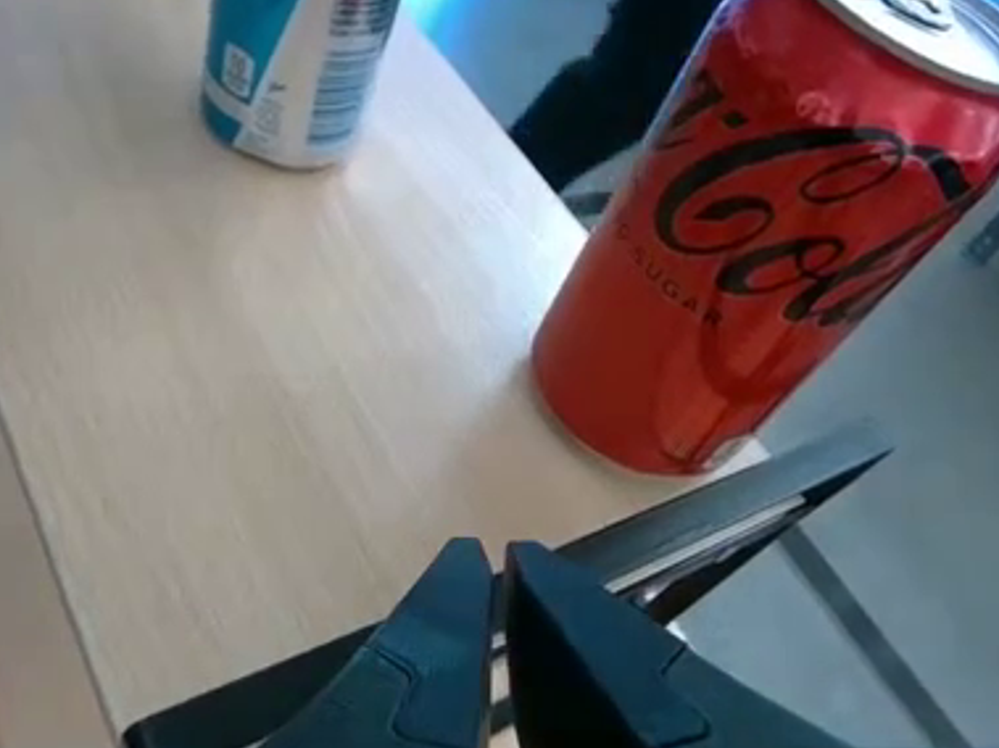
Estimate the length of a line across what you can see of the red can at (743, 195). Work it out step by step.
Real size ≈ 6.2 cm
Edge pixels: (644, 141), (900, 282)
Size in pixels = sqrt((900 - 644)^2 + (282 - 141)^2) = 292 px
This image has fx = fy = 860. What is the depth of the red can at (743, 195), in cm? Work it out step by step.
Depth = focal length * real size / size in pixels = 860 * 6.2 / 292 = 18.3 cm
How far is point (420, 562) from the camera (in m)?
0.205
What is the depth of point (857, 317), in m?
0.189
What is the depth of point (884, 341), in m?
2.082
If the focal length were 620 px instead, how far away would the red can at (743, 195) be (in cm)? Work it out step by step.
Depth = focal length * real size / size in pixels = 620 * 6.2 / 292 = 13.2 cm
